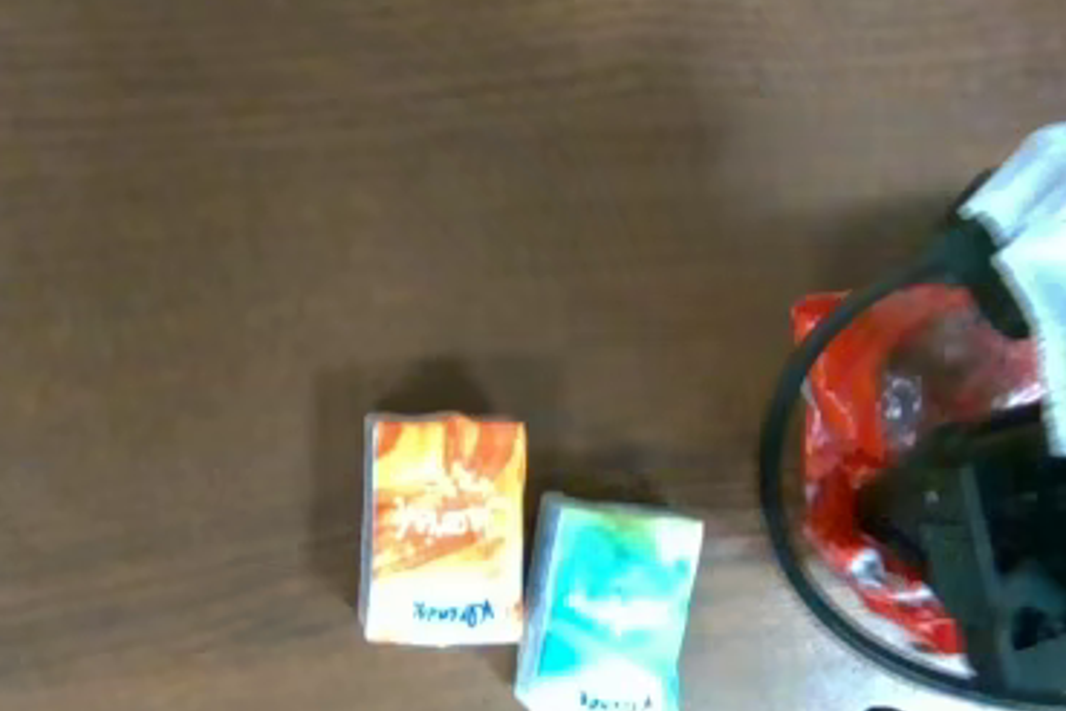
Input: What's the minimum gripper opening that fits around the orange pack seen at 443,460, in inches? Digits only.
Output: 2.0
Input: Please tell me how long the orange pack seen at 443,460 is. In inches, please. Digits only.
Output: 3.0
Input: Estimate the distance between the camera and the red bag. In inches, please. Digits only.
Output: 12.8
